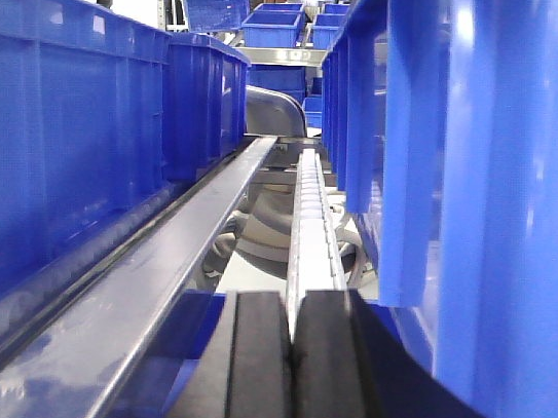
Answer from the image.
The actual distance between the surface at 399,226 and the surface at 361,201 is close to 18.8 cm.
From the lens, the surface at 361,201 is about 42.6 cm away.
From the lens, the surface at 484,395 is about 18.1 cm away.
